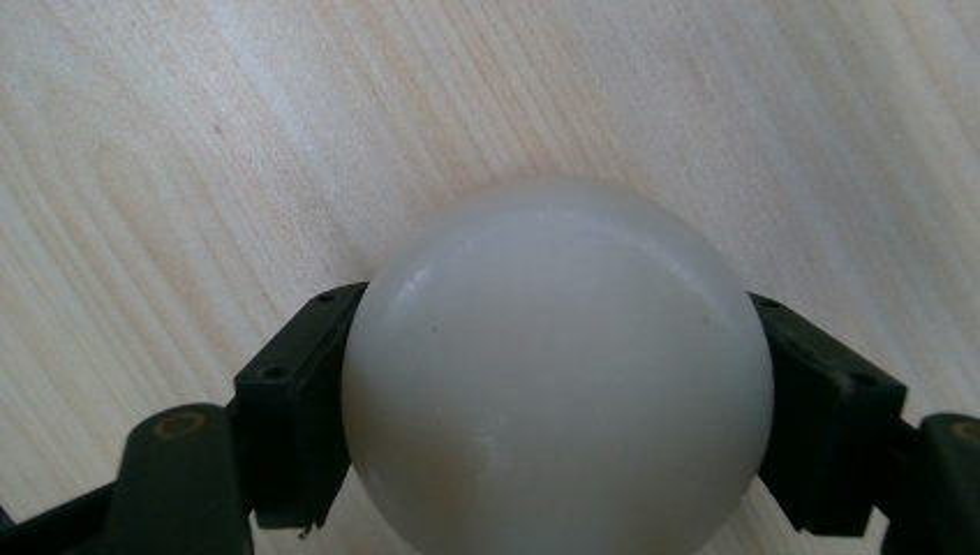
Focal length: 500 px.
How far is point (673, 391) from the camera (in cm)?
6.9
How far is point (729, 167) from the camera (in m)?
0.099
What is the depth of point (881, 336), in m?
0.104
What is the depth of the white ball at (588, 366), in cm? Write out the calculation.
Actual size ≈ 6.2 cm
Edge pixels: (345, 366), (768, 366)
Size in the image = 768 - 345 = 423 px
Depth = focal length × actual size / size in the image = 500 × 6.2 / 423 = 7.3 cm
